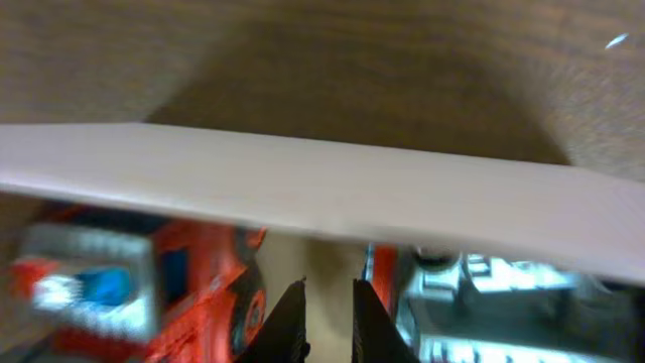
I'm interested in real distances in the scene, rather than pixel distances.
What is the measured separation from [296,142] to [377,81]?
0.133ft

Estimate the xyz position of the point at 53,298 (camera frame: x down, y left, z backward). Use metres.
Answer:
(0.031, 0.068, -0.083)

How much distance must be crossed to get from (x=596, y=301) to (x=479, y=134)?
71 millimetres

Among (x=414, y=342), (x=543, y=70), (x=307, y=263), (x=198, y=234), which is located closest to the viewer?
(x=414, y=342)

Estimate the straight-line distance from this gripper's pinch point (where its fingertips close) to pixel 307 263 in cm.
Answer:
5.5

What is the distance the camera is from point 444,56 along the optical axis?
0.125 meters

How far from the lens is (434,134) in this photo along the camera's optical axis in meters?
0.131

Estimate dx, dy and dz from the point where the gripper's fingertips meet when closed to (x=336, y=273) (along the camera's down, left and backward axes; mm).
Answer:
(8, -8, -54)

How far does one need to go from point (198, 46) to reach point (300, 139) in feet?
0.197

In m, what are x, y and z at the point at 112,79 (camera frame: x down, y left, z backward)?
(-0.047, 0.096, -0.149)

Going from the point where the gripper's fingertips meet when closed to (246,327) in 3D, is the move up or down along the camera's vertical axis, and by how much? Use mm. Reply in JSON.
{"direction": "down", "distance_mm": 25}

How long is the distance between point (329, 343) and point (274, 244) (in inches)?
2.18

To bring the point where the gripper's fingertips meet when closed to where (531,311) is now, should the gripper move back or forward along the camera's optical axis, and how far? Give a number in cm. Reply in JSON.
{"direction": "back", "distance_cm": 2.0}

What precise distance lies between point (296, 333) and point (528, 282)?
55mm

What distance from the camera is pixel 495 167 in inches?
4.56

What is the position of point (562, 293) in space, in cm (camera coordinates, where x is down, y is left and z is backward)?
(2.6, -5.6, -7.4)

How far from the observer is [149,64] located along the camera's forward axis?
14.5cm

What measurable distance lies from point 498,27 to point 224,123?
0.379 ft

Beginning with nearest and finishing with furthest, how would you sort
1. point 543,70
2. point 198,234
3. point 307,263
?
1. point 198,234
2. point 543,70
3. point 307,263

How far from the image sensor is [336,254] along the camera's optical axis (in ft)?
0.481

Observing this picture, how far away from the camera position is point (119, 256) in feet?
0.272

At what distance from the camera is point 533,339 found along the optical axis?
73 mm

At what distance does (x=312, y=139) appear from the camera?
0.139 metres

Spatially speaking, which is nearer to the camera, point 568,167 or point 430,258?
point 430,258

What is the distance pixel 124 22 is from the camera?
0.471 ft

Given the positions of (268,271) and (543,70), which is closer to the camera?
(543,70)
